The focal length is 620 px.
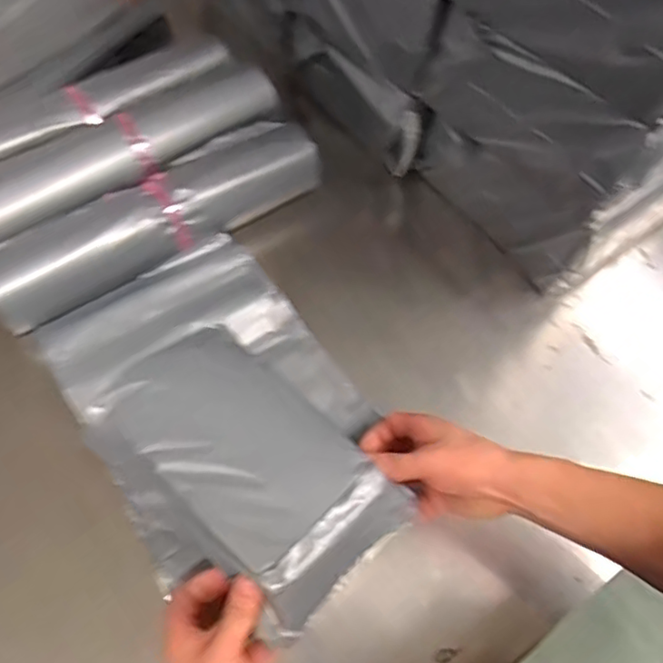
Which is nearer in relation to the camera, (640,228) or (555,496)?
(555,496)

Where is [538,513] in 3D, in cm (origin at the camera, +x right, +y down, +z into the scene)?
(16.4, 14.4, 50.3)

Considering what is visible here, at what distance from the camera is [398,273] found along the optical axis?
983 millimetres

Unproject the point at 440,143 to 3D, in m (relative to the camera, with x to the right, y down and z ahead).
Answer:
(0.133, -0.231, 0.765)

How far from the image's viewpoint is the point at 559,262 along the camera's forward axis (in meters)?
0.713

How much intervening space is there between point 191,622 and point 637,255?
687 millimetres

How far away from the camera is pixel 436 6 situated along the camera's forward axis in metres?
0.627

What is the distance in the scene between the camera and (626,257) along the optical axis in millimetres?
828

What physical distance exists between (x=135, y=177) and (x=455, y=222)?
41.9 cm

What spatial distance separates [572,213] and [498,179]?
10.1 centimetres

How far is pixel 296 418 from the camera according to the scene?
1.769 feet

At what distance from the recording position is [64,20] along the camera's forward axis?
101.9 centimetres

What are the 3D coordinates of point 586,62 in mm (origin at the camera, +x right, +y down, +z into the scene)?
(224, -237, 551)

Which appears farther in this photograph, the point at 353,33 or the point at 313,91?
the point at 313,91

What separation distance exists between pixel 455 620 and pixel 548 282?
39.7cm

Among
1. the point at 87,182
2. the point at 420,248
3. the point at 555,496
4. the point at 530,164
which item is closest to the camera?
the point at 555,496

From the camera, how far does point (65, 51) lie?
1.035m

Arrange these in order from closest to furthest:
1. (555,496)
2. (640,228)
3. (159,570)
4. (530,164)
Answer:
1. (555,496)
2. (159,570)
3. (530,164)
4. (640,228)

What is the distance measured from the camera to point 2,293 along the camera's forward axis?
0.647 metres

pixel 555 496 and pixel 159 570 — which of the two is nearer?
pixel 555 496

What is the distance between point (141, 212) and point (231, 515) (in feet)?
1.231

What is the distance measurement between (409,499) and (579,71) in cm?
40.8

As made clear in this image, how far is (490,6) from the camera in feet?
1.936
